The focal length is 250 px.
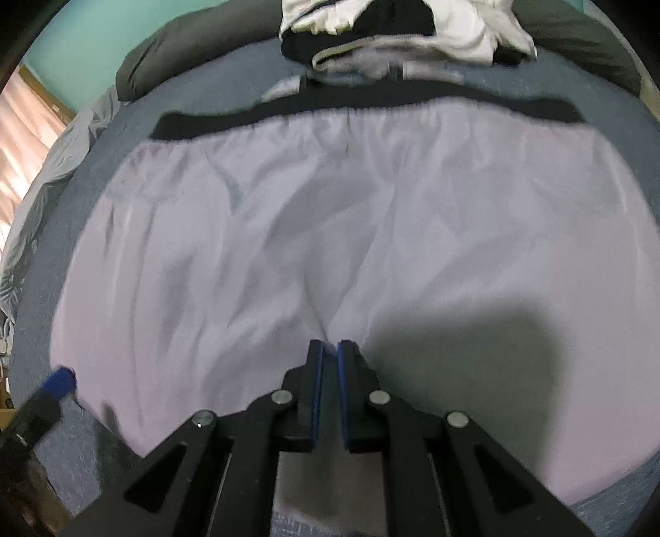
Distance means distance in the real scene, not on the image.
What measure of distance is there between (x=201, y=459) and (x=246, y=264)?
0.10 meters

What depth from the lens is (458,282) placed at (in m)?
0.10

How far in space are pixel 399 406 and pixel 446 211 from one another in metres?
0.10

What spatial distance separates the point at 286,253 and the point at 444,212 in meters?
0.09

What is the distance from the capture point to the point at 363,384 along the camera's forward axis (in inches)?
3.15

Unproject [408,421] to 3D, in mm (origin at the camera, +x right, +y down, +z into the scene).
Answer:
(21, 37, 60)

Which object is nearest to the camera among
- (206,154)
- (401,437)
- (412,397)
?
(401,437)

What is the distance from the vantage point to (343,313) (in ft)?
0.36

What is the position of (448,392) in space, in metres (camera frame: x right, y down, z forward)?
(0.046, 0.042, 0.086)

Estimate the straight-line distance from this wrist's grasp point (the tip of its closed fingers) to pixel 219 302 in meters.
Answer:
0.07

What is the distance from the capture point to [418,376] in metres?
0.09

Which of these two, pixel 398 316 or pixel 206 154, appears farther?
pixel 206 154

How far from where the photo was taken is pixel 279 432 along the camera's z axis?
0.206ft

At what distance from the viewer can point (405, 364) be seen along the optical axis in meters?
0.10

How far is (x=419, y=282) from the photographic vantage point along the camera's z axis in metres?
0.10

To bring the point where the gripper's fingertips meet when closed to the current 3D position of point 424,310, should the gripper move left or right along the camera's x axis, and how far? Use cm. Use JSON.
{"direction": "right", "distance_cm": 3.6}

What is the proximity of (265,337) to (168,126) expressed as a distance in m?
0.25

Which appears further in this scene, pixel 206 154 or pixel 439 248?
pixel 206 154

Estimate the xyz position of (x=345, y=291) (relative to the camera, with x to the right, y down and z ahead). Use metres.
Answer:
(0.007, 0.003, 0.113)

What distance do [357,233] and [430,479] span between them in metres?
0.10

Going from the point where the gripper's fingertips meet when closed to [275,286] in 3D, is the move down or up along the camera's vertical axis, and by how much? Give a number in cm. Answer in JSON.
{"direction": "up", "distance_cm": 3.6}

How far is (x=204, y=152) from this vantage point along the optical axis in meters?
0.17

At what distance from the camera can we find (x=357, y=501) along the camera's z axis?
8.7 centimetres

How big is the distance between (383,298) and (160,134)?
0.27 metres

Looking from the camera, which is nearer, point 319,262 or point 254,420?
point 254,420

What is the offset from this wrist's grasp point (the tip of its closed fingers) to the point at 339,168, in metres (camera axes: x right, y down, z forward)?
(0.004, -0.105, 0.011)

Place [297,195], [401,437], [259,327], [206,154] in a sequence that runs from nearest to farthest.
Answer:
1. [401,437]
2. [259,327]
3. [297,195]
4. [206,154]
